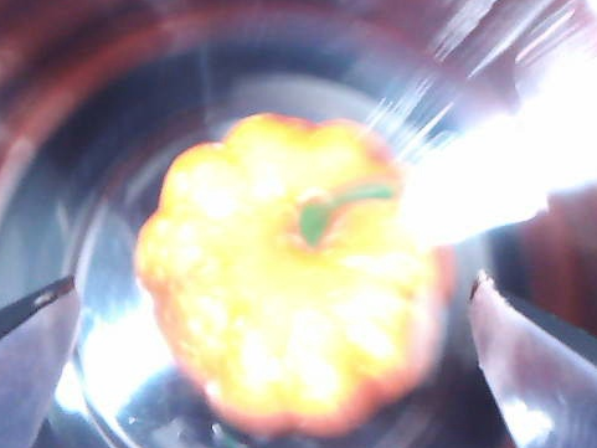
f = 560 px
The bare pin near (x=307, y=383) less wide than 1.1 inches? Not visible.
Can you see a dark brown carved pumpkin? No.
